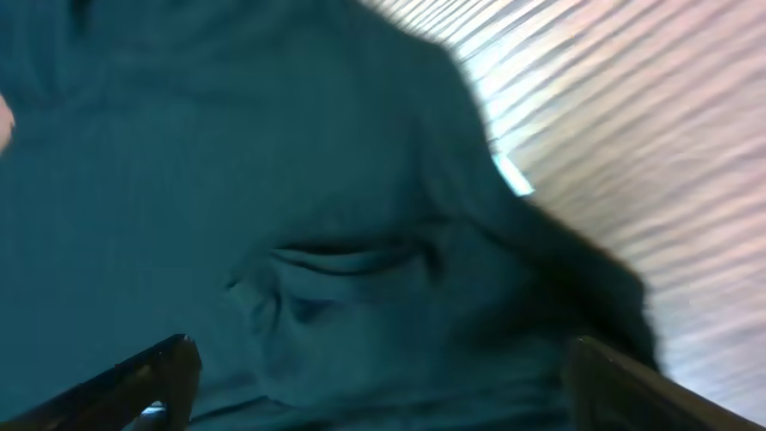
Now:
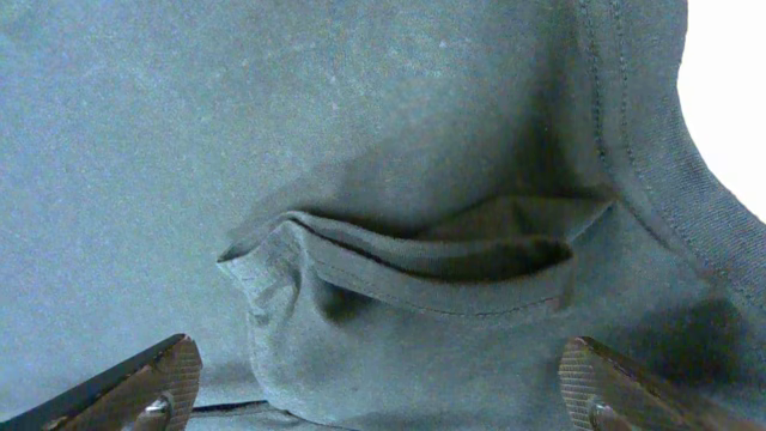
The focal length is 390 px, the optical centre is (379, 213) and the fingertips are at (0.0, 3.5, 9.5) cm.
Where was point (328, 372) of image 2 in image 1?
[305, 367]
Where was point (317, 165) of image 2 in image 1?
[286, 219]
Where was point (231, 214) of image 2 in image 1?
[232, 258]
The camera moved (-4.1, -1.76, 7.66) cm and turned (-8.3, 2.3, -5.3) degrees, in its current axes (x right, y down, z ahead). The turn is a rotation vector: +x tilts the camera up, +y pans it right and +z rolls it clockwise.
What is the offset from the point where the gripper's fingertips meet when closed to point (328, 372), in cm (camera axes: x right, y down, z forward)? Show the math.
In image 1: (305, 367)
Lens distortion: small
With the camera's turn undone = (305, 367) rotated by (8.3, -2.3, 5.3) degrees = (281, 298)
Disparity in y = 298 - 372 = -74 px
Pixels from centre = 298 - 213 = 85 px
Depth = (focal length * move down - pixels from centre * move ahead) / disparity = (390 * (-1.76) - 85 * 7.66) / (-74) = (-686.4 - 651.1) / (-74) = -1337.5 / (-74) = 18.1 cm
Right of the camera = (x - centre x) * depth / focal length = (328 - 379) * 18.1 / 390 = -2.4 cm
Down from the camera = (y - centre y) * depth / focal length = (372 - 213) * 18.1 / 390 = 7.4 cm
From the fingertips = (right, down, depth) - fingertips = (-2.4, 7.4, 18.1) - (0.0, 3.5, 9.5) = (-2.4, 3.9, 8.6) cm
Would the fingertips close on that exact spot? no
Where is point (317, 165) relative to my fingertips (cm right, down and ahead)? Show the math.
In image 1: (286, 219)
Lens distortion: small
With the camera's turn undone = (286, 219) rotated by (8.3, -2.3, 5.3) degrees = (271, 152)
Disparity in x = 271 - 317 = -46 px
Pixels from centre = 271 - 379 = -108 px
Depth = (focal length * move right - pixels from centre * move ahead) / disparity = (390 * (-4.1) - (-108) * 7.66) / (-46) = (-1599 - (-827.28)) / (-46) = -771.72 / (-46) = 16.8 cm
Right of the camera = (x - centre x) * depth / focal length = (317 - 379) * 16.8 / 390 = -2.7 cm
Down from the camera = (y - centre y) * depth / focal length = (165 - 213) * 16.8 / 390 = -2.1 cm
From the fingertips = (right, down, depth) - fingertips = (-2.7, -2.1, 16.8) - (0.0, 3.5, 9.5) = (-2.7, -5.6, 7.3) cm
Would the fingertips close on that exact spot? no
